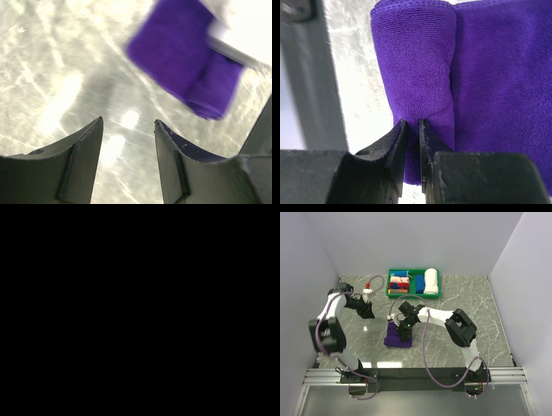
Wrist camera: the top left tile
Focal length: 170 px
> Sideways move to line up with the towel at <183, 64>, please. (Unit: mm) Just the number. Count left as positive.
-85
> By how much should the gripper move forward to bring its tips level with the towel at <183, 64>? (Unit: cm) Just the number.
15.0
